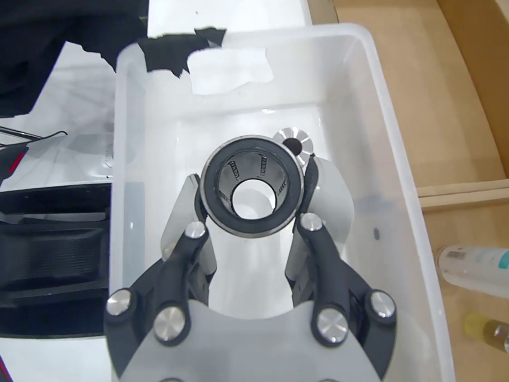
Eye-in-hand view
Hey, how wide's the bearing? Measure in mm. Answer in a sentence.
From the image, the width of the bearing is estimated at 51 mm.
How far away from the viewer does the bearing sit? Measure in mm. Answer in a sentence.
The camera sees the bearing at a depth of 102 mm.
